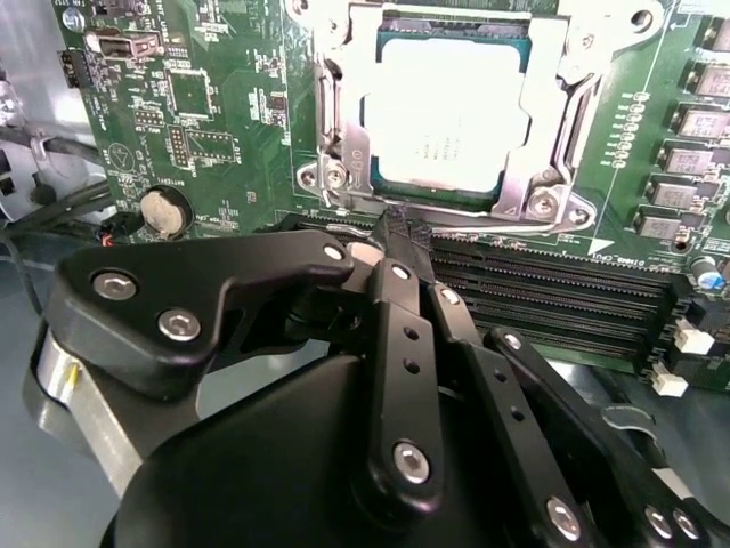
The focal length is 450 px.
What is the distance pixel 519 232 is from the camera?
0.506 ft

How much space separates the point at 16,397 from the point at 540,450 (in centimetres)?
18.0

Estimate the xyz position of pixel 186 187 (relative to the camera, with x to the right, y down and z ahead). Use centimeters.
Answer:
(-7.3, -3.5, 18.6)

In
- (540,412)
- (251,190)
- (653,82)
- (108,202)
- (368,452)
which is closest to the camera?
(368,452)

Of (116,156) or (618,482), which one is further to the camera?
(116,156)

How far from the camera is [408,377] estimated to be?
0.08 m

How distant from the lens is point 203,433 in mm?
61

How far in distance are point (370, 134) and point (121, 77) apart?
10.0cm

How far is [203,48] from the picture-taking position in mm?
152

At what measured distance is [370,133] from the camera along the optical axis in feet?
0.47

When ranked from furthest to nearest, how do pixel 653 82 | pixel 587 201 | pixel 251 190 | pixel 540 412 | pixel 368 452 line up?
1. pixel 251 190
2. pixel 587 201
3. pixel 653 82
4. pixel 540 412
5. pixel 368 452

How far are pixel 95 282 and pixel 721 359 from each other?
0.635ft

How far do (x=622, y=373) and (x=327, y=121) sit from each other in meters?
0.15

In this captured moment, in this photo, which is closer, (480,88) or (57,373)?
(57,373)

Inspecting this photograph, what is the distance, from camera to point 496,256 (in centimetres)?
16.0

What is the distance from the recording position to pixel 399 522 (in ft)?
0.20

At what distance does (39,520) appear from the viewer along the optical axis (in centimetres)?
12.8

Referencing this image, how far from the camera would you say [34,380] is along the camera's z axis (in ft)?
0.24

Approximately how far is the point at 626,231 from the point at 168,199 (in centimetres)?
17.0

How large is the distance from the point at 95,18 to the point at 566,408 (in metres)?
0.19

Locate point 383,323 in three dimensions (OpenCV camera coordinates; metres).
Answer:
(0.004, 0.010, 0.091)

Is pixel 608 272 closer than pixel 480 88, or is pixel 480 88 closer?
pixel 480 88

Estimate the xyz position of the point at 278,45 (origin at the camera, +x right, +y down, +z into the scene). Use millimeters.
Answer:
(-27, -73, 144)
